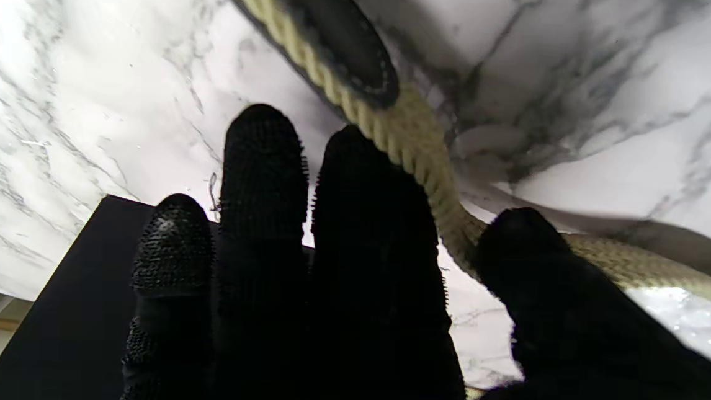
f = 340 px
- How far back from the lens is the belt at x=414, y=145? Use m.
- 0.081 meters
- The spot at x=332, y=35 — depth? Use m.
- 0.073 meters
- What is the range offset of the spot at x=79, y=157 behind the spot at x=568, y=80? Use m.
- 0.052 meters
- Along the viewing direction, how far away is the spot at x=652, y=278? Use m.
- 0.134 meters
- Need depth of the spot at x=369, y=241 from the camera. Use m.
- 0.074 meters
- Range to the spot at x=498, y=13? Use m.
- 0.085 meters
